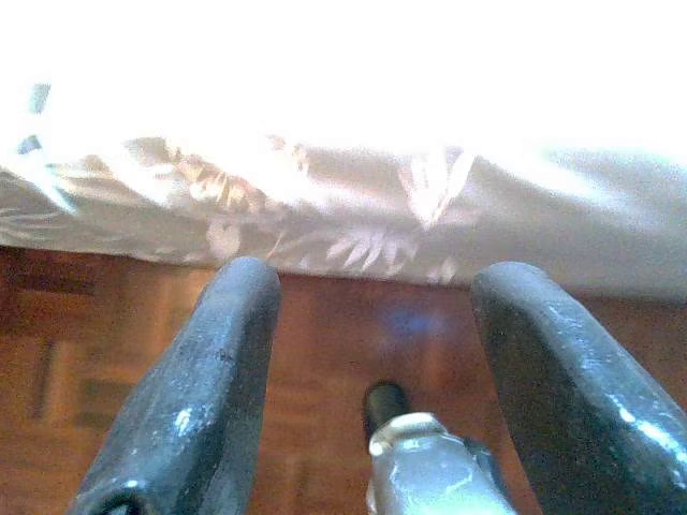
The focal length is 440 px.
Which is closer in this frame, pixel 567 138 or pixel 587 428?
pixel 587 428

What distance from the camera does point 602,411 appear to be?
0.06 metres

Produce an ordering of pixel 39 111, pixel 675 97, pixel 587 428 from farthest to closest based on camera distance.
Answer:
pixel 39 111 → pixel 675 97 → pixel 587 428

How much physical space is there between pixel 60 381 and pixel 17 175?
0.62 meters

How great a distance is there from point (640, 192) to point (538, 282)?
0.775 feet

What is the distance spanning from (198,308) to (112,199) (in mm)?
279

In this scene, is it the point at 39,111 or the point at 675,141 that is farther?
the point at 39,111

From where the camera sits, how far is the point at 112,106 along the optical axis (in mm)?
288

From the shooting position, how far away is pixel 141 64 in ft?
0.94

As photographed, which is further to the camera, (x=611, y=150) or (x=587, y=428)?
(x=611, y=150)

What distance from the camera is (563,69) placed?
0.25 m

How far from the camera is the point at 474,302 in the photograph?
0.10 m

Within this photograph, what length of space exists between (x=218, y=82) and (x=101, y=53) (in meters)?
0.09

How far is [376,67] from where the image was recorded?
26.7 cm

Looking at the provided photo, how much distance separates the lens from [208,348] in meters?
0.06

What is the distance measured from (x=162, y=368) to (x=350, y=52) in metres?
0.25

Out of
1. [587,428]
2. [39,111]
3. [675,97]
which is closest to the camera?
[587,428]

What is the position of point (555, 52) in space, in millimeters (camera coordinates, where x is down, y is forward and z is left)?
(-122, 255, -127)

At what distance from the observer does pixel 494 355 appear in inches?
3.71

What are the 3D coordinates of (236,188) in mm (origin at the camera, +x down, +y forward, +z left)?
(-47, 299, 73)

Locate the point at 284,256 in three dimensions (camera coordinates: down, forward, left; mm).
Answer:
(0, 382, 51)

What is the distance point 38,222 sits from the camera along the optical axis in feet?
1.15

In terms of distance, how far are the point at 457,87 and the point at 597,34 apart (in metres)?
0.09
